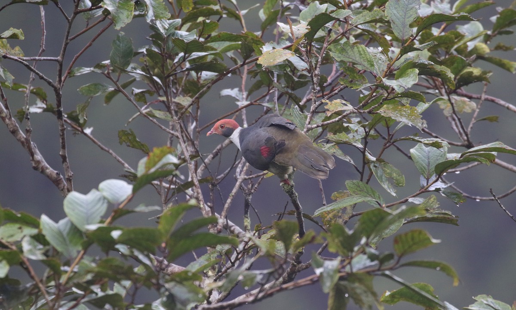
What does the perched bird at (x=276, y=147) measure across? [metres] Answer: 0.11 m
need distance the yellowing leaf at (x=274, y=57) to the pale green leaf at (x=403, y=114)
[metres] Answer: 0.24 m
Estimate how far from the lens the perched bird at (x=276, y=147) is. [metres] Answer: 1.42 m
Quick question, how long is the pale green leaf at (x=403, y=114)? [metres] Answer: 0.08 m
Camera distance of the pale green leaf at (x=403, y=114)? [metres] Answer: 1.15 m
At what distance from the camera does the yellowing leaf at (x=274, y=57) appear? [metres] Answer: 1.21 m
